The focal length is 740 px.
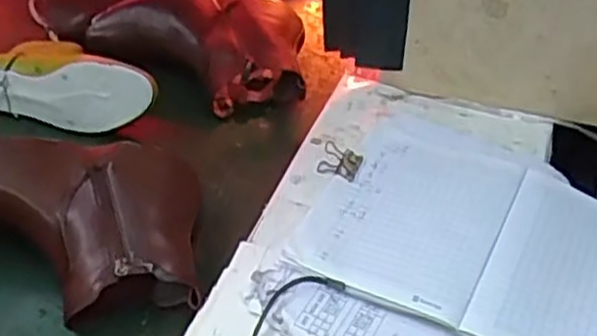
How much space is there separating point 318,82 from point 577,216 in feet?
1.13

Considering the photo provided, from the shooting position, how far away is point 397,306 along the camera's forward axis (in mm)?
576

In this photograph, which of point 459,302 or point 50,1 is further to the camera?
point 50,1

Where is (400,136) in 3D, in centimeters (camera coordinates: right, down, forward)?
(10.0, -3.1, 73.1)

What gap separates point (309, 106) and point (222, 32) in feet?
0.47

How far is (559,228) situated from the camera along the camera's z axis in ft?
2.08

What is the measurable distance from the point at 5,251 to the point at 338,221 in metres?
0.30

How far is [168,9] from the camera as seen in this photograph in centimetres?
88.1

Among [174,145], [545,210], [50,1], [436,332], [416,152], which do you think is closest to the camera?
[436,332]

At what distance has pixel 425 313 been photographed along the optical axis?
568 millimetres

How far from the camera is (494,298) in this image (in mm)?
576

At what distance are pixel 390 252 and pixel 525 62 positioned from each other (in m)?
0.26

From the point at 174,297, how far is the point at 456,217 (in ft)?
0.81

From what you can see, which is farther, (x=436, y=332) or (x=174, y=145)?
(x=174, y=145)

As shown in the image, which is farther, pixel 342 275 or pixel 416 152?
pixel 416 152

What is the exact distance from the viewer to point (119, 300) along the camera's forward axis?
2.042 ft

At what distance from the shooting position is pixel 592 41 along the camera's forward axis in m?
0.69

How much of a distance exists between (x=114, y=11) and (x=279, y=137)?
271 millimetres

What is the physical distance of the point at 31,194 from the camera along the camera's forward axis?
648mm

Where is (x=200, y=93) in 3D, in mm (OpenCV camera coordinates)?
(-110, -84, 841)

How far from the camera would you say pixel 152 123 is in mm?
830

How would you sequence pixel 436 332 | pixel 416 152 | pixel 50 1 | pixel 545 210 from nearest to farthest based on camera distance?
1. pixel 436 332
2. pixel 545 210
3. pixel 416 152
4. pixel 50 1

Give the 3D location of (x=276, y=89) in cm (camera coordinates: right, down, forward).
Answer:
(-2.4, -8.6, 82.1)
